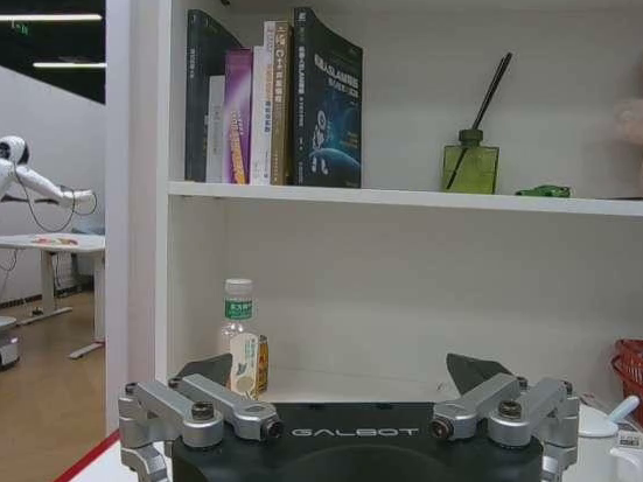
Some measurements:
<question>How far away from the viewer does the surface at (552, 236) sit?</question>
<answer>approx. 80.4 cm</answer>
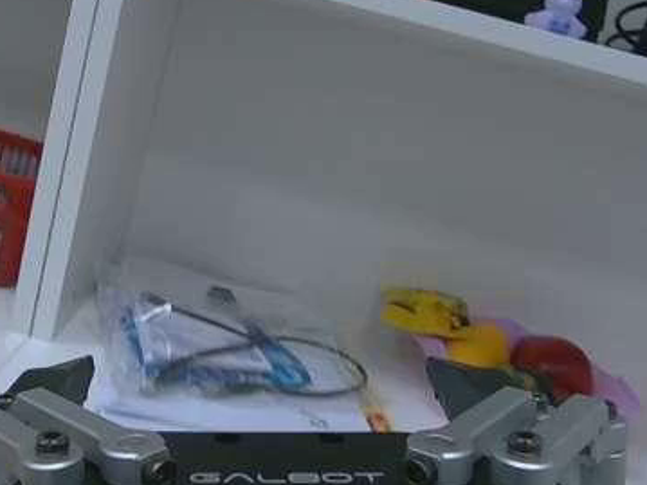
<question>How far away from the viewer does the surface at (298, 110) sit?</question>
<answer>approx. 76.5 cm</answer>
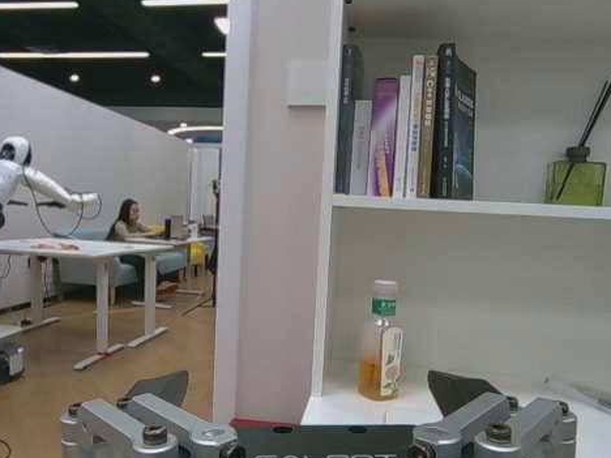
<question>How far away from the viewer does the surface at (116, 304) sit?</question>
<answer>approx. 526.3 cm</answer>
